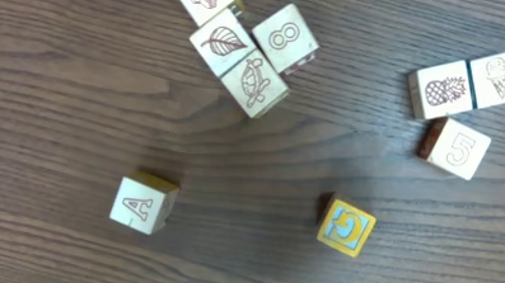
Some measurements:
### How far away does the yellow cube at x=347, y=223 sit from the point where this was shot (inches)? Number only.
10.4

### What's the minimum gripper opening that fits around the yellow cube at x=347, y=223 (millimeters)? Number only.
30

